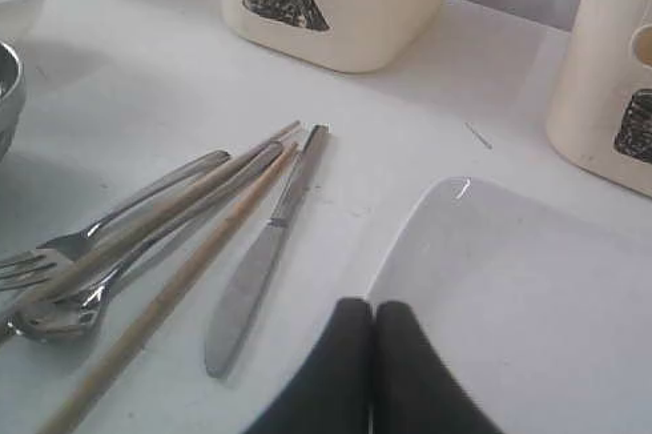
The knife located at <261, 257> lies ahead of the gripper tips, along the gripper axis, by 229 millimeters.
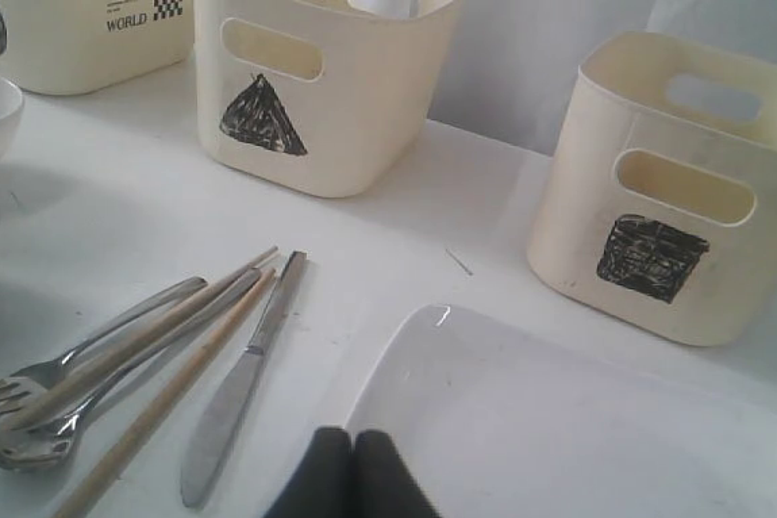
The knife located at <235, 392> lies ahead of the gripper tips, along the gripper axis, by 224 millimeters.
